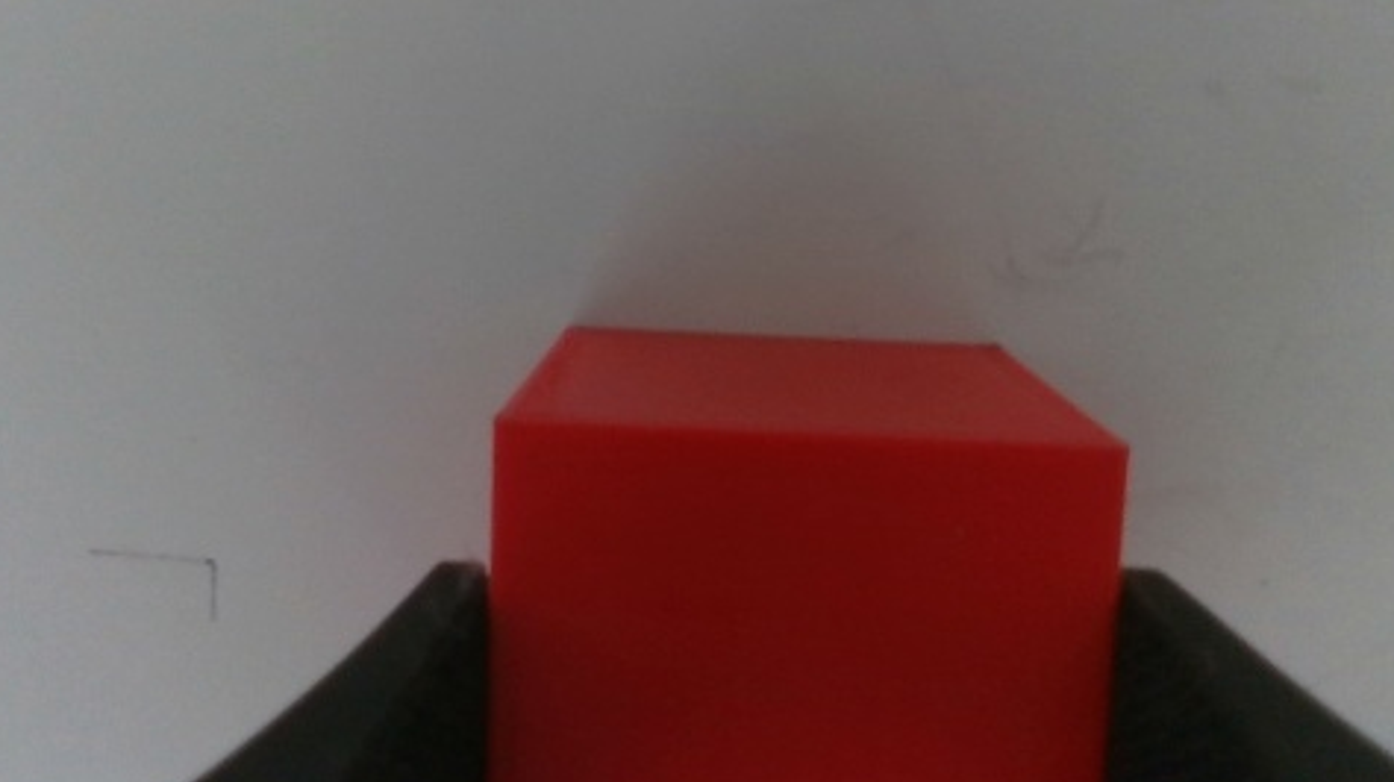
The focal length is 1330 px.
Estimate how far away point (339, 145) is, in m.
0.159
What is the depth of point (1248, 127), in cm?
15.9
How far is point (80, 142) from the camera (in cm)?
15.8
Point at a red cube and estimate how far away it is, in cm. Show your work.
Position in the image: (810, 515)
Opposite edges: (492, 585), (1115, 594)
Size in the image = sqrt((1115 - 492)**2 + (594 - 585)**2) = 623 px
Physical size ~ 5.2 cm
Distance from the camera = focal length * physical size / size in the image = 1330 * 5.2 / 623 = 11.1 cm
